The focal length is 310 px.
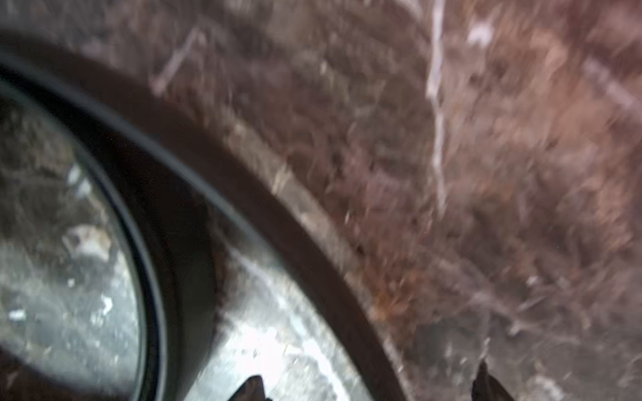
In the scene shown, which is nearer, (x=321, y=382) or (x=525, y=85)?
(x=525, y=85)

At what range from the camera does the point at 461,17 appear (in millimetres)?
108

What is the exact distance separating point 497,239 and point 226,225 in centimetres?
10.5

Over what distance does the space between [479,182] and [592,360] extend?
88 mm

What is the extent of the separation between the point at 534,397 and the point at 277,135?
14.6 centimetres

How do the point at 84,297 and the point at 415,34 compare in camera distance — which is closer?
the point at 415,34

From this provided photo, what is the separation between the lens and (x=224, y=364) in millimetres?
132

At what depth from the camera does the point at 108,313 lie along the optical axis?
13.5 centimetres

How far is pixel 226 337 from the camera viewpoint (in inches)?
5.14

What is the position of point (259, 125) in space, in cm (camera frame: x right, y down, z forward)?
(-2.2, -2.5, 12.1)

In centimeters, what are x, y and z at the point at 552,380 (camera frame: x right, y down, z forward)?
(9.8, 7.2, 11.8)

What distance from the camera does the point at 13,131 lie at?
0.130 meters

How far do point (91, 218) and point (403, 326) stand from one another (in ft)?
0.411

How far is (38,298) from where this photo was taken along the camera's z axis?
0.137 metres

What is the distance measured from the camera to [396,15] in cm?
11.1

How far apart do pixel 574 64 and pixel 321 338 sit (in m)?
0.138

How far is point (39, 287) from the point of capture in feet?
0.447

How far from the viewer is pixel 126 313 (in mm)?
134

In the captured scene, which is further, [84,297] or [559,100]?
[84,297]

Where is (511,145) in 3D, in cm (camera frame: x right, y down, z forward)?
(7.3, -1.9, 11.1)

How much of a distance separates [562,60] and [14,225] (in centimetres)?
21.1
